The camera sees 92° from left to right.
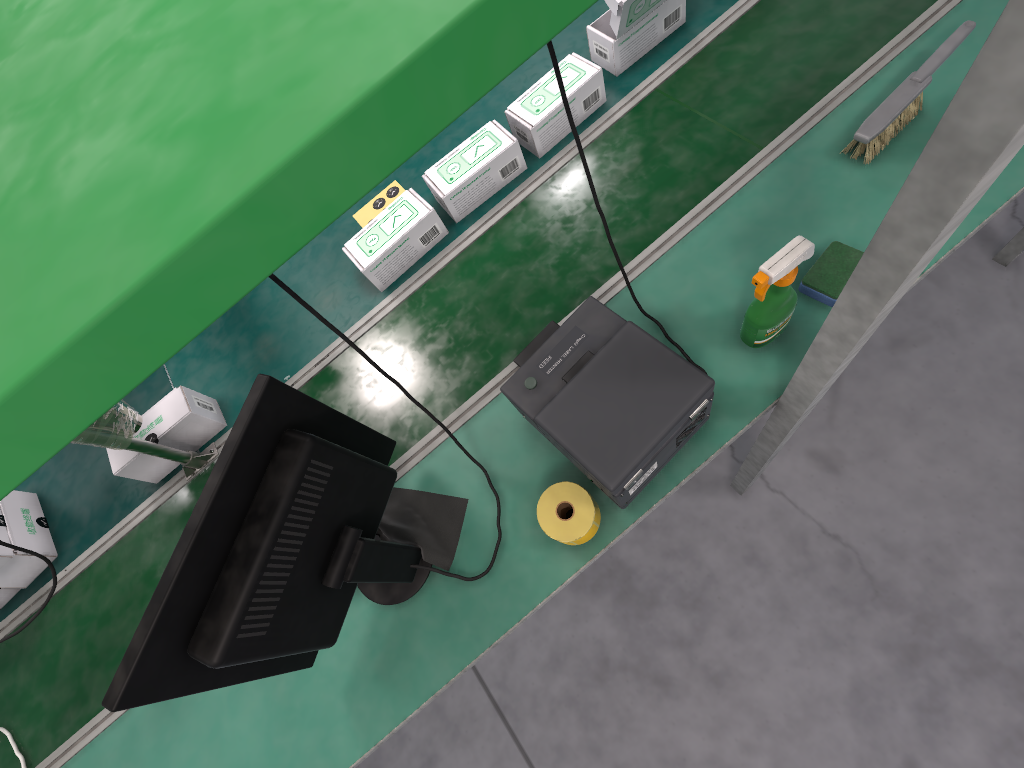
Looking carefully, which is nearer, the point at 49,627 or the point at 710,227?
the point at 710,227

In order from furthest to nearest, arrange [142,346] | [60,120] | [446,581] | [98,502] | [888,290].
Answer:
[98,502] > [446,581] > [888,290] > [60,120] > [142,346]

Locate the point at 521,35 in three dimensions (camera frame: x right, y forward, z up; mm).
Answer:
(2, 121, 85)

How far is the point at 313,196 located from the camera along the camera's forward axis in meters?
0.118

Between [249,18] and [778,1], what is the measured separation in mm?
1377

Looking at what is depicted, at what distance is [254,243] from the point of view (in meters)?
0.117

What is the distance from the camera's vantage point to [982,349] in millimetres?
1396

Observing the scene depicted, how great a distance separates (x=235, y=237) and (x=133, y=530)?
1276 millimetres

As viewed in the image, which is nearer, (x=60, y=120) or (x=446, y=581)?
(x=60, y=120)

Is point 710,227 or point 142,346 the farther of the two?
point 710,227

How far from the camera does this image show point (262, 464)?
0.624m

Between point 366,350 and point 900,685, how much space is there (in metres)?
1.483

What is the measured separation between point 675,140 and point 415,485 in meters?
0.877

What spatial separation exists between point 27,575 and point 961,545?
2.204 metres

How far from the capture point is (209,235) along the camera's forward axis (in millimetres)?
110

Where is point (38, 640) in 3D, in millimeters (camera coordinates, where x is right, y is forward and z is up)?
(-996, 1044, -540)

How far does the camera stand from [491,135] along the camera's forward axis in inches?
42.51

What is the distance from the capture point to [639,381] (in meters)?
0.698

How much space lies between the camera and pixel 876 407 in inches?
55.91

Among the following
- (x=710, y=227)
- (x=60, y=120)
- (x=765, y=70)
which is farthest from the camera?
(x=765, y=70)

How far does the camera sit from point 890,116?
84.9 cm

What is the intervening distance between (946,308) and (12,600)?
2519mm

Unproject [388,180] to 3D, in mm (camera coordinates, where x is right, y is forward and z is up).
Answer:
(-311, 1249, 512)
